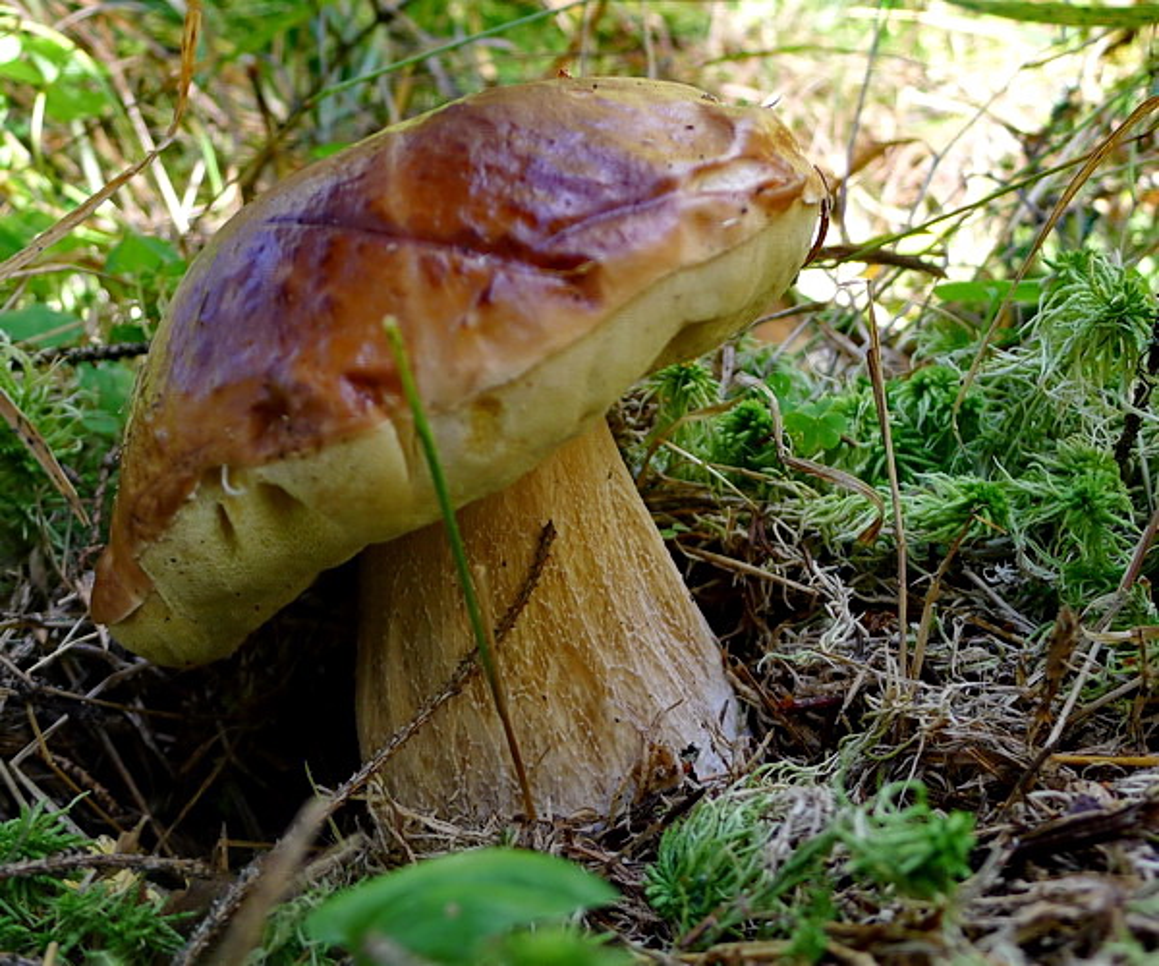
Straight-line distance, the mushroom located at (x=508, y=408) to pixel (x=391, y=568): eight centimetres.
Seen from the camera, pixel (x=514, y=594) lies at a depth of twenty-nine centimetres.
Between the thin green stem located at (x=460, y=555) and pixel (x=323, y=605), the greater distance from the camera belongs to pixel (x=323, y=605).
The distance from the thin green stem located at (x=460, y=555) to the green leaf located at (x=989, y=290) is twenty centimetres.
